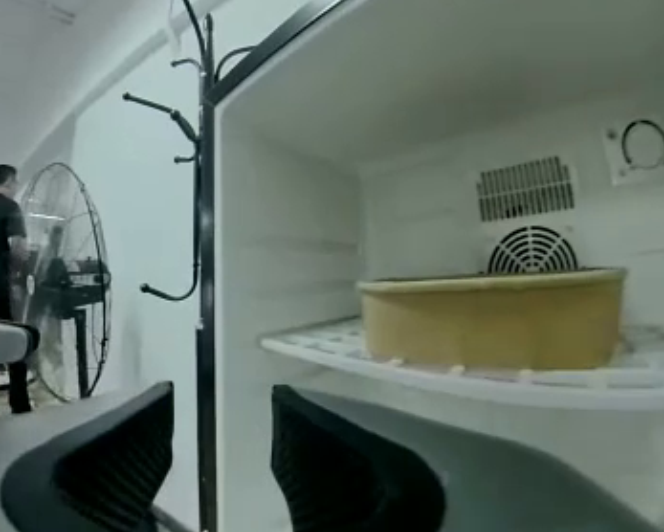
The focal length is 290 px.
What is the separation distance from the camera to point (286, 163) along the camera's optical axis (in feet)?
0.849

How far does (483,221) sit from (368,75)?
180 millimetres

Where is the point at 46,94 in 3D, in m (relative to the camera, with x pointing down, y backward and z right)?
(-1.470, -1.371, -2.224)

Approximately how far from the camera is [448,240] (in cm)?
31.3

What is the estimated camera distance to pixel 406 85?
0.670 ft

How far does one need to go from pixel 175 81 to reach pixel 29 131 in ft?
7.146

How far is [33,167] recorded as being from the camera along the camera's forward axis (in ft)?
4.991

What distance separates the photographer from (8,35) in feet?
3.516

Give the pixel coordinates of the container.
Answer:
(488,320)

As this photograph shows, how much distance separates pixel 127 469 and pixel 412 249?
0.319 meters

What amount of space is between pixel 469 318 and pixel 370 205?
8.57 inches

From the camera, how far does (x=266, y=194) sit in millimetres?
240

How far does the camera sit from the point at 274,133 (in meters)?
0.242

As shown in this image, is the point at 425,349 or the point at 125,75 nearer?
the point at 425,349

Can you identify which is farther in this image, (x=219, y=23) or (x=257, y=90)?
(x=219, y=23)

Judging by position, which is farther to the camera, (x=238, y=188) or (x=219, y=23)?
(x=219, y=23)

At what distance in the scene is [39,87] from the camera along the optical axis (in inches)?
57.83

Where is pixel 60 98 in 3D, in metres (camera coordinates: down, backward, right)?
(-1.226, -1.240, -1.813)
